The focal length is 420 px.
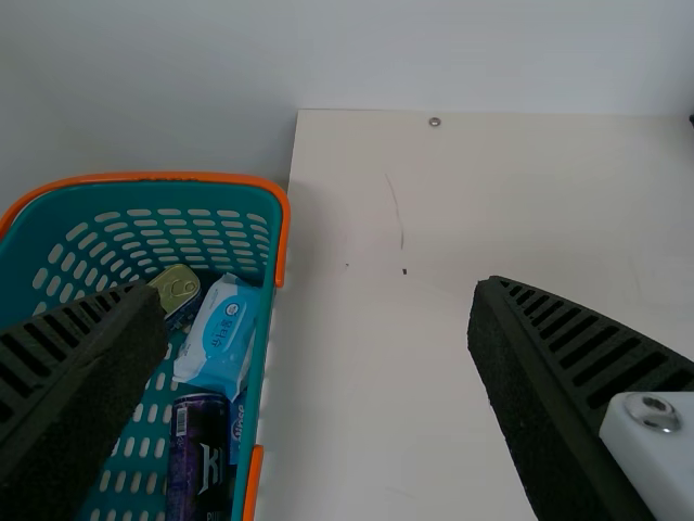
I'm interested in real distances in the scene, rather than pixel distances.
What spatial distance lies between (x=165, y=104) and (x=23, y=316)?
0.295m

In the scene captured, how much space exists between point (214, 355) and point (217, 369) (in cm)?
1.6

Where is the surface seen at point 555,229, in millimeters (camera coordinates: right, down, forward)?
(221, -26, 445)

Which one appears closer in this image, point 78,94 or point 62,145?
point 78,94

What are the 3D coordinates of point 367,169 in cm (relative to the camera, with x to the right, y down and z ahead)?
(2.3, -9.7, 48.9)

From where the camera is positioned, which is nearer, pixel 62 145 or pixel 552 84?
pixel 552 84

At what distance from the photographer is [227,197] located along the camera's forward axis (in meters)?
0.445

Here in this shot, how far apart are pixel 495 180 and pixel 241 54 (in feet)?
1.047

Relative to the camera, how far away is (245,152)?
60.6 cm

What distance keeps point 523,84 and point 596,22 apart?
8.9cm

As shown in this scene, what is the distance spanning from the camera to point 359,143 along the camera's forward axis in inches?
20.00

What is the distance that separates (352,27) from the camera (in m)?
0.441

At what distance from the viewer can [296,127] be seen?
52.3 cm

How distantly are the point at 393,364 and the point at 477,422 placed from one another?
8.5 centimetres

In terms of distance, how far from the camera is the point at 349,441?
351mm

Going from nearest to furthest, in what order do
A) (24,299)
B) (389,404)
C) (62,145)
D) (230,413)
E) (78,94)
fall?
1. (389,404)
2. (24,299)
3. (230,413)
4. (78,94)
5. (62,145)

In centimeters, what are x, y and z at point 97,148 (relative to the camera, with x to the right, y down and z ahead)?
(-36.0, -15.2, 60.4)

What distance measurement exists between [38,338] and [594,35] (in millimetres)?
536

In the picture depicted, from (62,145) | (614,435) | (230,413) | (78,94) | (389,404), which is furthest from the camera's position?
(62,145)

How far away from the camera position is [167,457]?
474 mm

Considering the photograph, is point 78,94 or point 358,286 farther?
point 78,94

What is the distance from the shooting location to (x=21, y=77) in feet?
1.622

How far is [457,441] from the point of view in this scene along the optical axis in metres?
0.349
